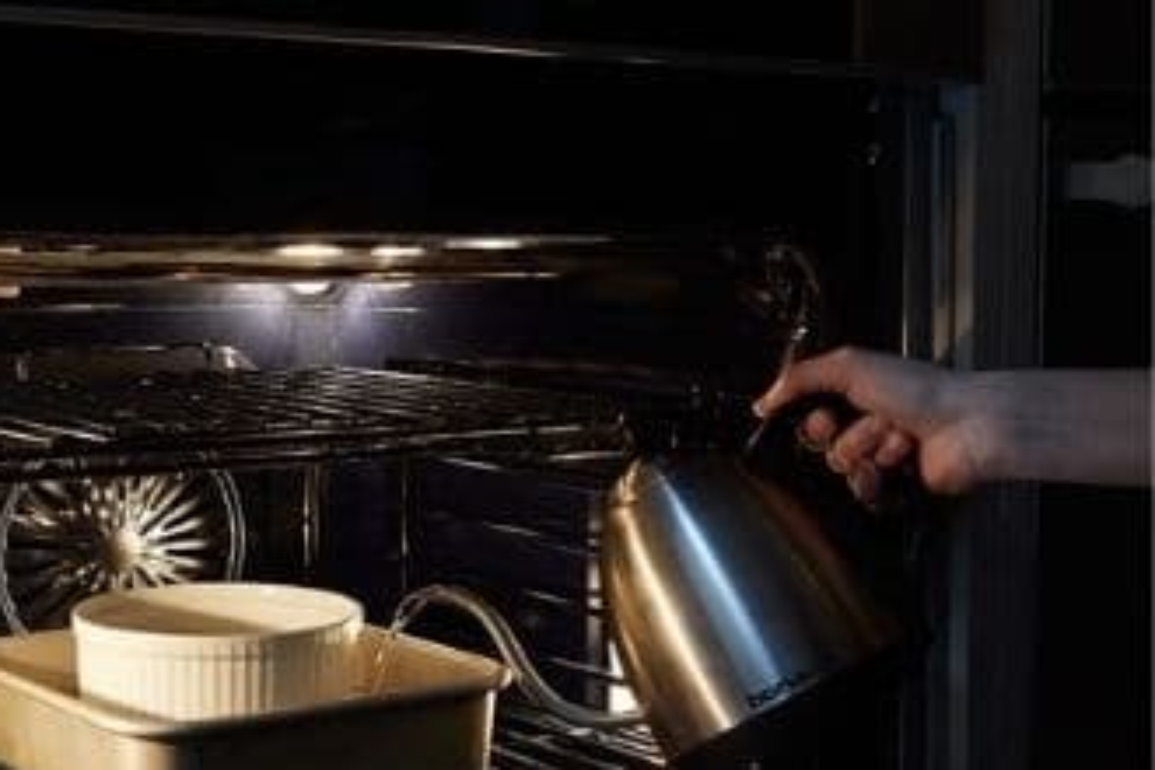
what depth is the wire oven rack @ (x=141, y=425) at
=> 1.90 metres
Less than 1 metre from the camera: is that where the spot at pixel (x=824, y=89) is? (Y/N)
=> N
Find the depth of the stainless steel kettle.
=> 1.89 metres
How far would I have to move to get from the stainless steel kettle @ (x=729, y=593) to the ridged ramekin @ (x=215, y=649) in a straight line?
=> 0.30 metres
